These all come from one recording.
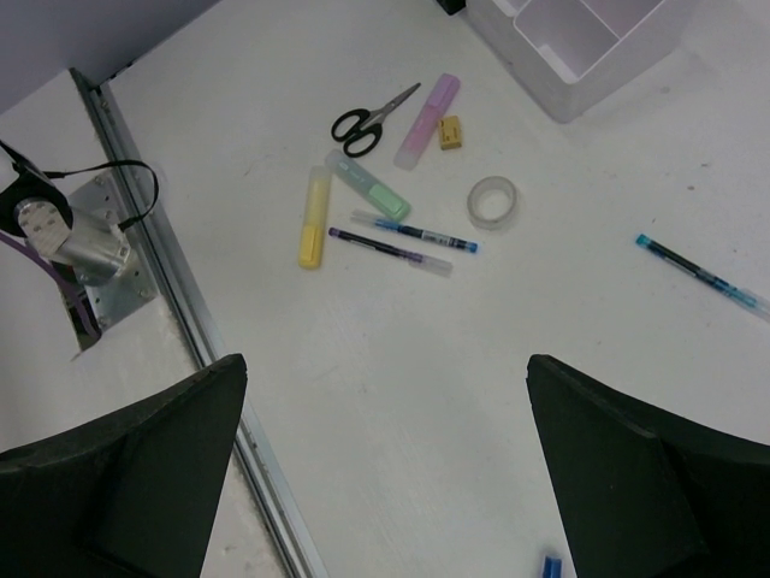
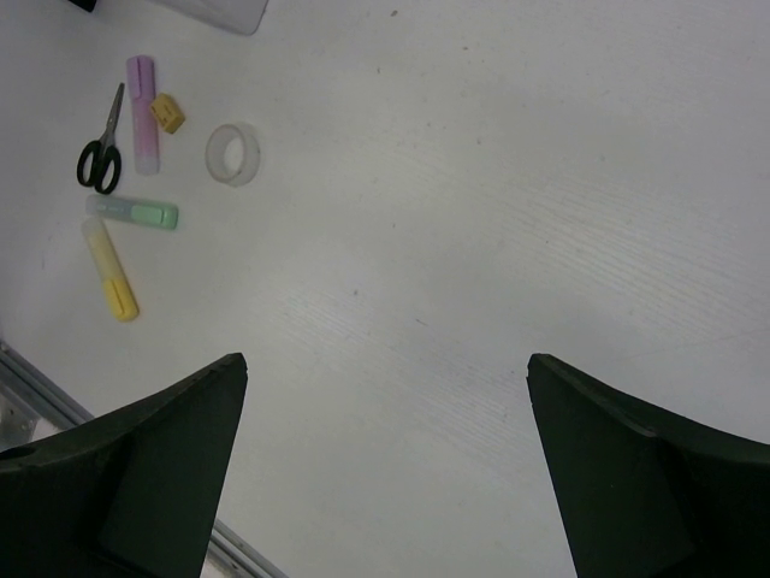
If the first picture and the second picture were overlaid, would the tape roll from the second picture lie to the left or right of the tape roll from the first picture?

left

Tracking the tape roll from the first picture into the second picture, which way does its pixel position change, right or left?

left

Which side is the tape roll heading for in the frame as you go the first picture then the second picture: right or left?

left

